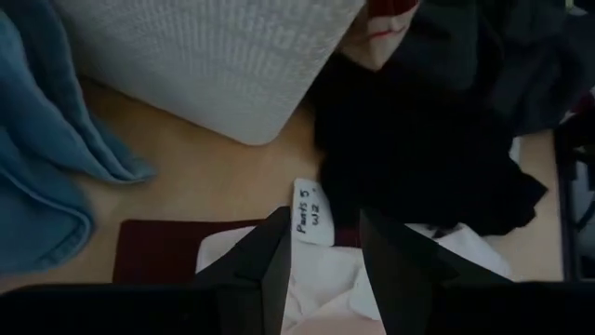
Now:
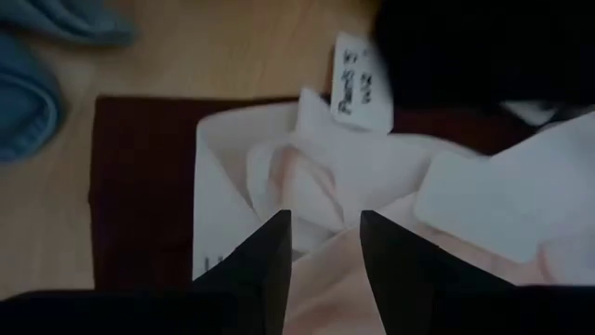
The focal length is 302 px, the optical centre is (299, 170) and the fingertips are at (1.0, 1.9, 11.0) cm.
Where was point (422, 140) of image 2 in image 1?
[353, 250]
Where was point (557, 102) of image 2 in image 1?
[435, 226]
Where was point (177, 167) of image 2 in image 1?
[178, 273]
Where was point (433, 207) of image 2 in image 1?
[363, 298]
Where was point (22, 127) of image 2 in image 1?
[61, 243]
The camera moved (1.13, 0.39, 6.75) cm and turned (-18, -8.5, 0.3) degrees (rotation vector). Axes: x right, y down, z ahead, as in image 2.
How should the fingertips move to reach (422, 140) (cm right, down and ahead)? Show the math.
In image 1: (353, 250)
Lens distortion: small
Without the rotation = (353, 250) rotated by (18, 8.5, -0.3) degrees = (399, 154)
Parallax in x = 399 - 422 = -23 px
Pixels from centre = 399 - 299 = 100 px
Depth = (focal length · move right - pixels from centre · move ahead) / parallax = (302 · 1.13 - 100 · 6.75) / (-23) = (341.26 - 675) / (-23) = -333.74 / (-23) = 14.5 cm
Right of the camera = (x - centre x) · depth / focal length = (422 - 299) · 14.5 / 302 = 5.9 cm
Down from the camera = (y - centre y) · depth / focal length = (140 - 170) · 14.5 / 302 = -1.4 cm
From the fingertips = (right, down, depth) - fingertips = (5.9, -1.4, 14.5) - (1.0, 1.9, 11.0) = (4.9, -3.3, 3.5) cm
Would closing now pinch that exact spot? no
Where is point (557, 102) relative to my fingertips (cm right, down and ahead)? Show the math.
In image 1: (435, 226)
Lens distortion: small
Without the rotation = (435, 226) rotated by (18, 8.5, -0.3) degrees = (492, 130)
Parallax in x = 492 - 557 = -65 px
Pixels from centre = 492 - 299 = 193 px
Depth = (focal length · move right - pixels from centre · move ahead) / parallax = (302 · 1.13 - 193 · 6.75) / (-65) = (341.26 - 1302.75) / (-65) = -961.49 / (-65) = 14.8 cm
Right of the camera ≈ 12.8 cm
Down from the camera ≈ -3.4 cm
From the fingertips = (right, down, depth) - fingertips = (12.8, -3.4, 14.8) - (1.0, 1.9, 11.0) = (11.8, -5.3, 3.8) cm
Would closing now pinch that exact spot? no
